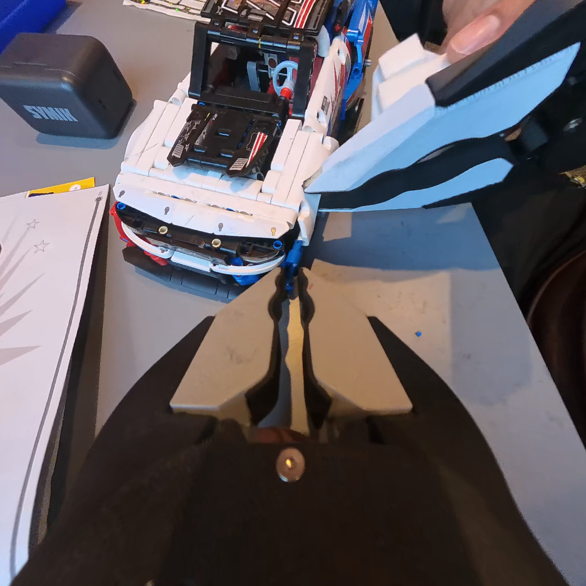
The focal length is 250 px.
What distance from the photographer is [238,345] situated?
8.2cm

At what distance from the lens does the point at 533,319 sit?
24.1cm

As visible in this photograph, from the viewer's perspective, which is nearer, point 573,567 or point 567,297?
point 573,567

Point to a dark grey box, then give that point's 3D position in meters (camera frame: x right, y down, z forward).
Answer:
[60, 85], at (-0.168, -0.150, 0.178)

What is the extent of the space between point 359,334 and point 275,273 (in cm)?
5.4

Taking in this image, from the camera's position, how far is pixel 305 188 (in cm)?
13.2

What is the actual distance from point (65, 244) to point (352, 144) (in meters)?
0.200

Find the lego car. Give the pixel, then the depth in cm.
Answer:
(218, 177), 13.6 cm

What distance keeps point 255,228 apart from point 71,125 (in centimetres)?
21.3

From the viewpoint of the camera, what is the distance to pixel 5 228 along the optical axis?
0.610ft

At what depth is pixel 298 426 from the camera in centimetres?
14.0

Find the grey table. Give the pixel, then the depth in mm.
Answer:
(428, 333), 156 mm

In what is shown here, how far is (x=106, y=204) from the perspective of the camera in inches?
7.75

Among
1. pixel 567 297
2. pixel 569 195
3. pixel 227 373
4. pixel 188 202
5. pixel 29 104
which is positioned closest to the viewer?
pixel 227 373

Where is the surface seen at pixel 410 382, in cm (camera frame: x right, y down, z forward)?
(3.4, 2.6, 7.1)

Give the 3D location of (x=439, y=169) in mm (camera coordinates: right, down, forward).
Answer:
(76, -64, 127)

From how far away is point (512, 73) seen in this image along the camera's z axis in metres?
0.082

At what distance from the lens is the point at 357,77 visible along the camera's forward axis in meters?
0.191

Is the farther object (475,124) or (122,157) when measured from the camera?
(122,157)

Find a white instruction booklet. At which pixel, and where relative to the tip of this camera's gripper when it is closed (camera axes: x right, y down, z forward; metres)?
[47,301], offset (-0.155, 0.020, 0.003)
